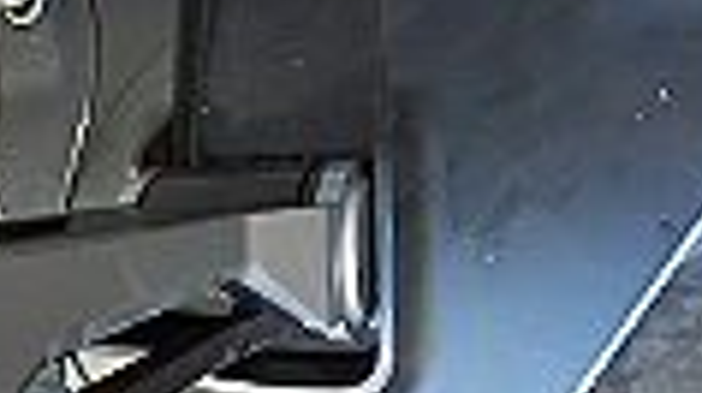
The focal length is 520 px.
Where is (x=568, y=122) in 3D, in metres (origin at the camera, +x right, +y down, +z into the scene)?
(0.150, -0.051, 0.375)

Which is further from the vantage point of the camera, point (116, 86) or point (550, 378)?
point (116, 86)

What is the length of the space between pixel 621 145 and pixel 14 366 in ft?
1.206

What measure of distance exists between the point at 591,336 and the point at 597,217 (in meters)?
0.081

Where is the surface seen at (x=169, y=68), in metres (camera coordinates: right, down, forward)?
(-0.165, -0.116, 0.466)

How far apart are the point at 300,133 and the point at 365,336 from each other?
7.11 inches

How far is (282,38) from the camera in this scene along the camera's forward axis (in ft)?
1.550

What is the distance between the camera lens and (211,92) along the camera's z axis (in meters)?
0.483

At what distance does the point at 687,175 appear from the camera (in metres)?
0.354

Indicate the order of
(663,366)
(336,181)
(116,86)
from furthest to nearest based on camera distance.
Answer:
1. (663,366)
2. (116,86)
3. (336,181)

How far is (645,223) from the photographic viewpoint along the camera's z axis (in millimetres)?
359

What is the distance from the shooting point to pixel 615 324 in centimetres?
36.0

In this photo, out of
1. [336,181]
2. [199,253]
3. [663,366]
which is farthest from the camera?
[663,366]

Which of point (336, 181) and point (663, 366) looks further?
point (663, 366)

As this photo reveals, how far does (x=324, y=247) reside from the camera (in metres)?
0.307

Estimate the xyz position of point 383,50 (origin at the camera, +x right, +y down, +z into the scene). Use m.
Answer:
(0.025, -0.114, 0.414)

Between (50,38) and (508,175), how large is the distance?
17.84 inches

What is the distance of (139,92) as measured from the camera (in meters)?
0.472

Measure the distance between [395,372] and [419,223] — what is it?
0.114 meters

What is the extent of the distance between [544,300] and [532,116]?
0.130 meters

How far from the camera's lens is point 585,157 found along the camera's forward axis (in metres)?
0.370

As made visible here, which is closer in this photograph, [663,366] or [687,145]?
[687,145]

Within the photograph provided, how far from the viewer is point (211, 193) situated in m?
0.353
